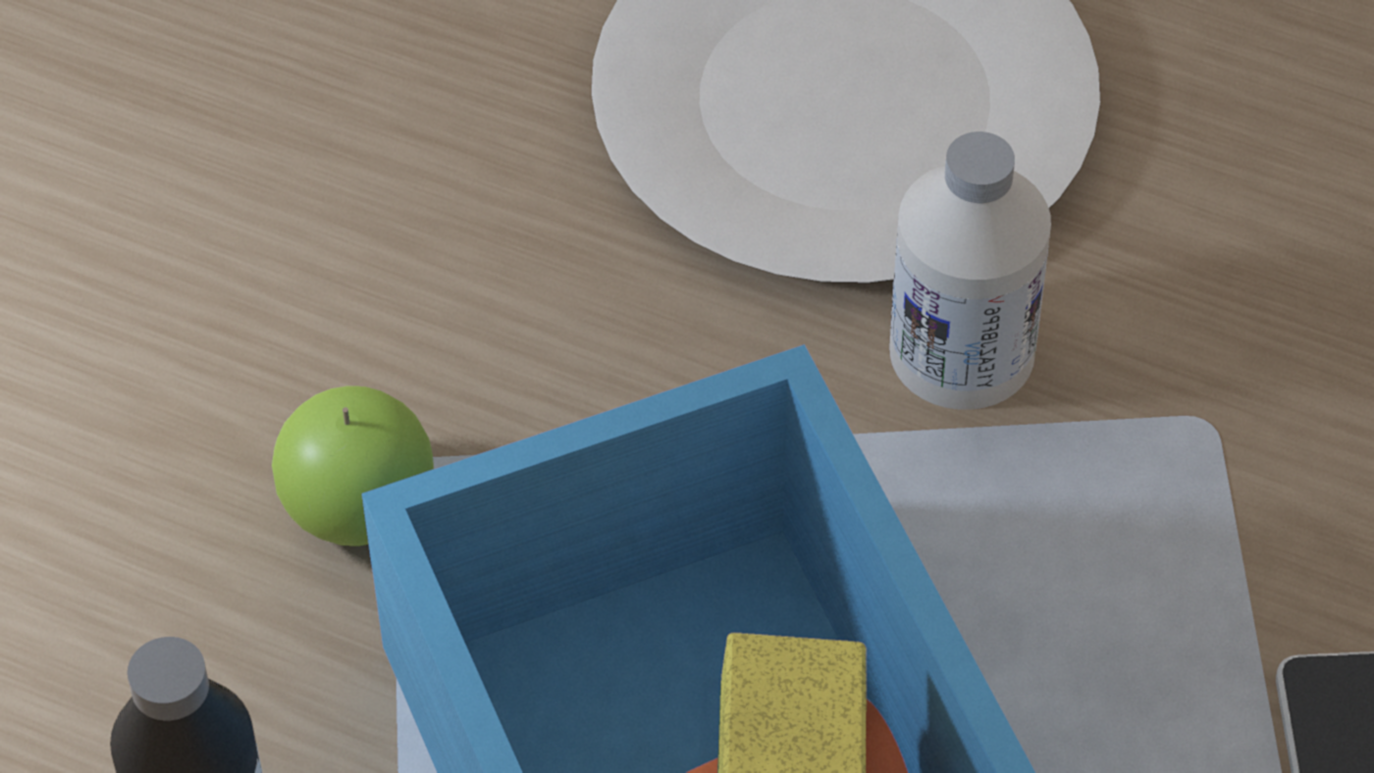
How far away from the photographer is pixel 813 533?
1595 mm

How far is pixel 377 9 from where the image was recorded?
183.6 cm

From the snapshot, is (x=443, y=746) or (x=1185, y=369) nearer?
(x=443, y=746)

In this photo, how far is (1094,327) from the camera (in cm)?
171.7

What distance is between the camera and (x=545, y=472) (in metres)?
1.533

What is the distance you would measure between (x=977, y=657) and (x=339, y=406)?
30.2cm

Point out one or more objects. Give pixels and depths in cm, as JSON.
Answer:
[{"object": "bottle", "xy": [969, 277], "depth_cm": 161.0}]

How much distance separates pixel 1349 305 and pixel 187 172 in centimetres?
56.0

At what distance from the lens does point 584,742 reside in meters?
1.582

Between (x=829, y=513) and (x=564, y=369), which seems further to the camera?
(x=564, y=369)

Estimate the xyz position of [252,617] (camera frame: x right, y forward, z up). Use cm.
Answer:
(-19.3, 162.5, -10.3)

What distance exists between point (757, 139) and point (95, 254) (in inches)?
12.72

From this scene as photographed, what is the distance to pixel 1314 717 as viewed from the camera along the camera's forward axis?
5.192 feet

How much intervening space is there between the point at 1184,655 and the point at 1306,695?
57 mm

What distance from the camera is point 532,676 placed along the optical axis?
5.256 ft

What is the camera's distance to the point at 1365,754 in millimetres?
1572

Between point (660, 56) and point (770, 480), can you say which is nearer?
point (770, 480)

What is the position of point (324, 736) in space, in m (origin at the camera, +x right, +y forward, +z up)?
(-0.157, 1.589, -0.152)
